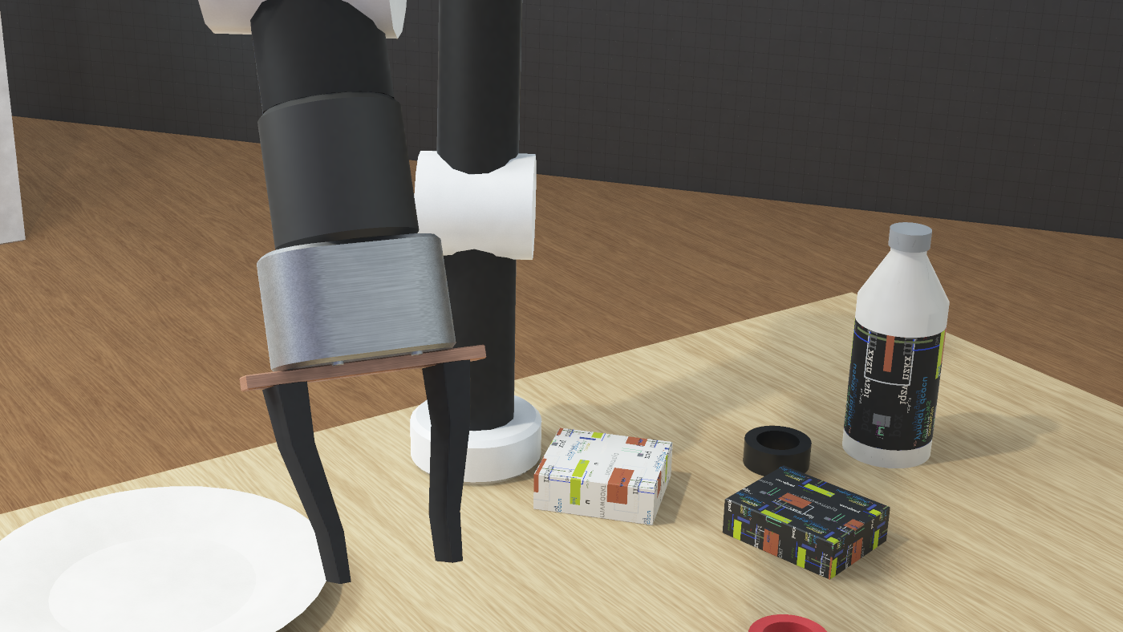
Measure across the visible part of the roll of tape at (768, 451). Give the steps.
Actual size ~ 4.8 cm
Opposite edges: (743, 451), (810, 451)
Size in pixels = 810 - 743 = 67 px
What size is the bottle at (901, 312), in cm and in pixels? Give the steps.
Actual size ~ 18.3 cm
Opposite edges: (885, 467), (911, 223)
Size in pixels = sqrt((911 - 885)**2 + (467 - 223)**2) = 245 px
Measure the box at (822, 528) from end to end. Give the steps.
Actual size ~ 9.9 cm
Opposite edges: (734, 494), (873, 548)
Size in pixels = sqrt((873 - 734)**2 + (548 - 494)**2) = 149 px
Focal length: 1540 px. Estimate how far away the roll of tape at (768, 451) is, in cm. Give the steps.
Depth = focal length * actual size / size in pixels = 1540 * 4.8 / 67 = 110.3 cm
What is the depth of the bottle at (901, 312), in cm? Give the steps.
Depth = focal length * actual size / size in pixels = 1540 * 18.3 / 245 = 115.0 cm
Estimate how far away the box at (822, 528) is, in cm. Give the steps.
Depth = focal length * actual size / size in pixels = 1540 * 9.9 / 149 = 102.3 cm
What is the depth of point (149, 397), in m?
2.743
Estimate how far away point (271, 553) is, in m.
0.995
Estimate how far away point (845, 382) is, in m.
1.293
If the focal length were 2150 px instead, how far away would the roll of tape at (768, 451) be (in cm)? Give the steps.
Depth = focal length * actual size / size in pixels = 2150 * 4.8 / 67 = 154.0 cm
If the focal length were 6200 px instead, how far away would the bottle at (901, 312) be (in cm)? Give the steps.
Depth = focal length * actual size / size in pixels = 6200 * 18.3 / 245 = 463.1 cm
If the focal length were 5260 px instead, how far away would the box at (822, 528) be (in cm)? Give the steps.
Depth = focal length * actual size / size in pixels = 5260 * 9.9 / 149 = 349.5 cm
